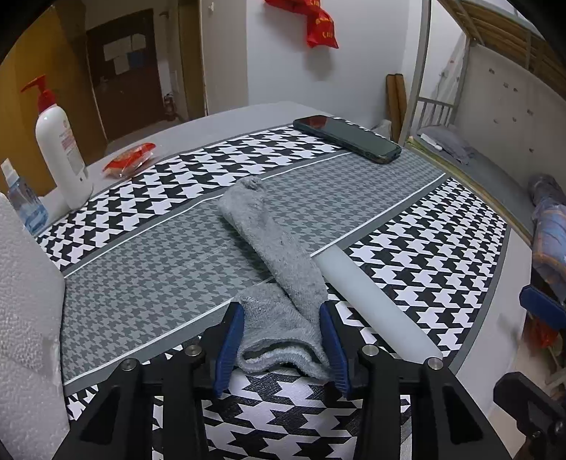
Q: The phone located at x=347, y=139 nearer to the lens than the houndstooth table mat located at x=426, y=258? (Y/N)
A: N.
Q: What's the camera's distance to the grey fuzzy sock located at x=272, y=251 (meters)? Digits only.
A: 0.136
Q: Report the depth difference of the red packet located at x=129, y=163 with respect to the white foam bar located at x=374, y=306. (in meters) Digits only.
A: 0.115
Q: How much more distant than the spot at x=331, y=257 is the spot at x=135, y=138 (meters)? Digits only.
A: 2.370
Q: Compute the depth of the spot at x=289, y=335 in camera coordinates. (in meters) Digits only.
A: 0.103
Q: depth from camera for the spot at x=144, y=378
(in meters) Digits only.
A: 0.057
